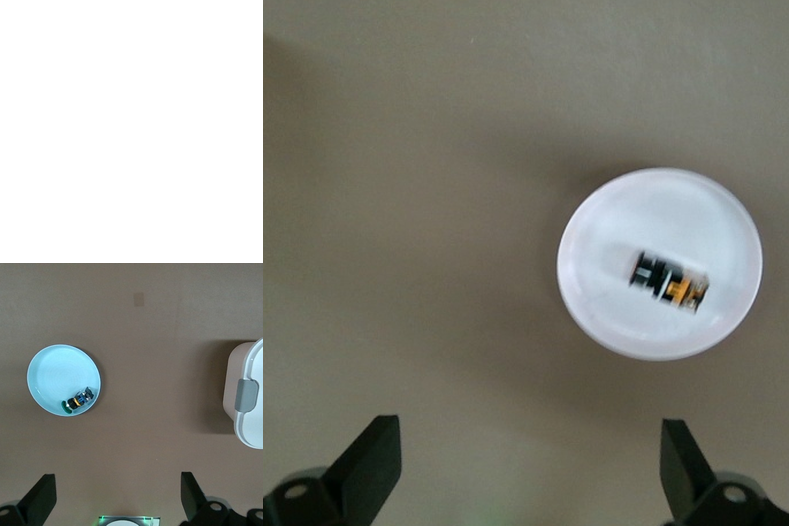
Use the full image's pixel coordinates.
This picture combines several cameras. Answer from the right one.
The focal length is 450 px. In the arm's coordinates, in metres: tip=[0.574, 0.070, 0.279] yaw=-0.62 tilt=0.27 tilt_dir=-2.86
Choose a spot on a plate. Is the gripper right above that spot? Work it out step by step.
Plate: pixel (605, 291)
Where the gripper would land: (598, 238)
Offset right in the picture ≈ 0.007 m
Offset up in the picture ≈ -0.054 m
Picture right, in the arm's axes = (cos(yaw), sin(yaw)) = (cos(-0.62), sin(-0.62)) = (0.814, -0.581)
Picture up, in the arm's axes = (-sin(yaw), cos(yaw)) = (0.581, 0.814)
Move = offset right * picture right + offset up * picture up = 0.007 * (0.814, -0.581) + (-0.054) * (0.581, 0.814) = (-0.026, -0.048) m
Target = tip + move = (0.574, 0.070) + (-0.026, -0.048) = (0.548, 0.022) m
Length of the move = sqrt((-0.026)^2 + (-0.048)^2) = 0.055 m
Lined up (within 0.02 m)? 0.055 >= 0.02, so no
